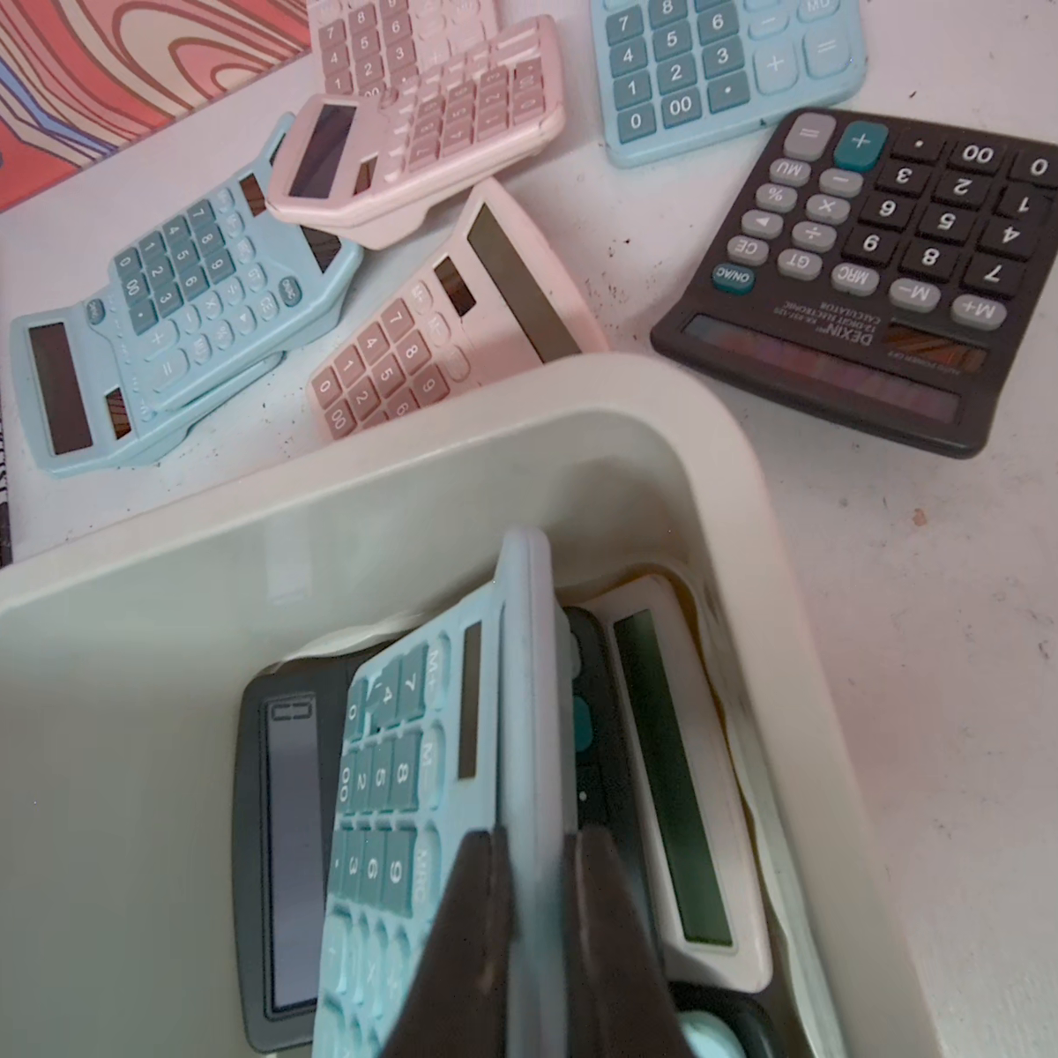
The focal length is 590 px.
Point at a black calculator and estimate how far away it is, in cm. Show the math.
Position in the image: (868, 284)
Endpoints: (735, 202), (1030, 315)
Size in pixels = √((1030 - 735)² + (315 - 202)²) = 316 px
Actual size ≈ 12.0 cm
Depth = focal length × actual size / size in pixels = 590 × 12.0 / 316 = 22.4 cm
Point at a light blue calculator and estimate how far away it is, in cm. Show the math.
Position in the image: (709, 68)
Endpoints: (598, 84), (865, 58)
Size in pixels = √((865 - 598)² + (84 - 58)²) = 268 px
Actual size ≈ 12.3 cm
Depth = focal length × actual size / size in pixels = 590 × 12.3 / 268 = 27.1 cm
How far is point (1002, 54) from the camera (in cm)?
25.8
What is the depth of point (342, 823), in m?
0.20
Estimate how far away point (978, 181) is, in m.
0.23
